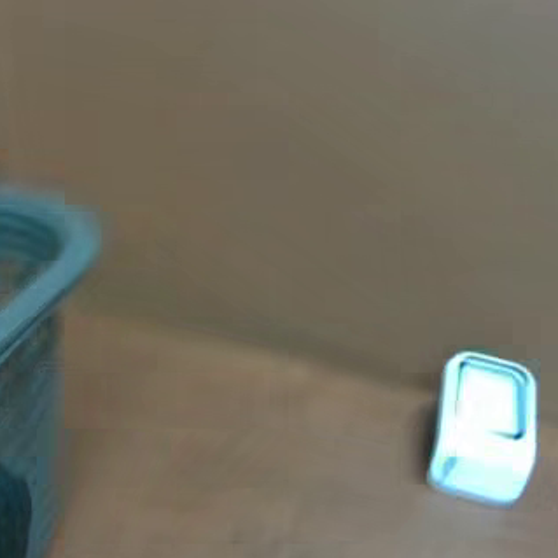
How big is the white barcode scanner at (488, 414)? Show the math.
Physical size ~ 14.7 cm
Endpoints: (476, 500), (497, 357)
Apparent size = sqrt((497 - 476)**2 + (500 - 357)**2) = 145 px
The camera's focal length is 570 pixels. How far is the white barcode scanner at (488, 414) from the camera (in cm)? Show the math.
Distance = focal length * physical size / apparent size = 570 * 14.7 / 145 = 57.8 cm
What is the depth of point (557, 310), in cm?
61.1
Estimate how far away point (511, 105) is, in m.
0.52
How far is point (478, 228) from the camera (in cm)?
58.8
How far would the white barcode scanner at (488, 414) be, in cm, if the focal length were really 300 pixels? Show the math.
Distance = focal length * physical size / apparent size = 300 * 14.7 / 145 = 30.4 cm
